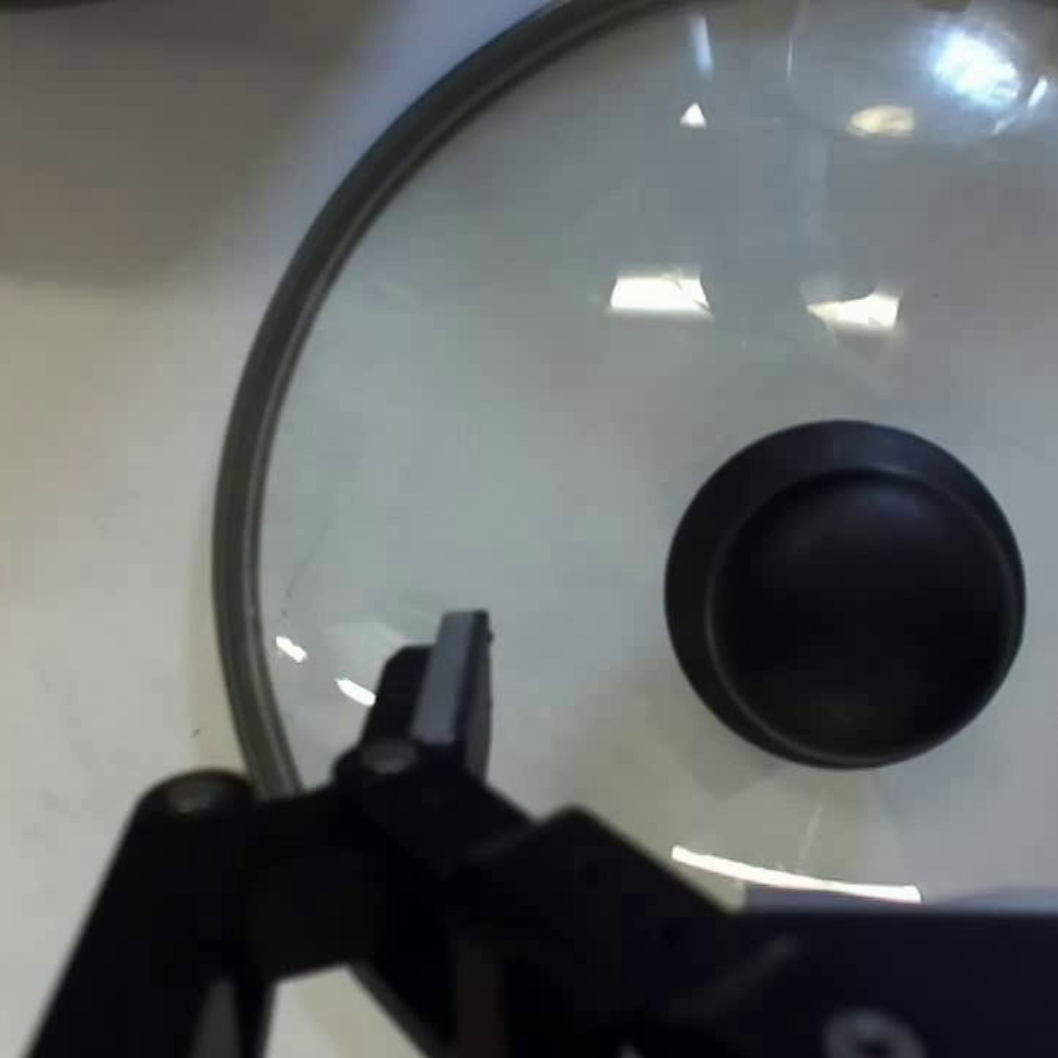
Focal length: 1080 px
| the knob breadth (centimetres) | 6 |
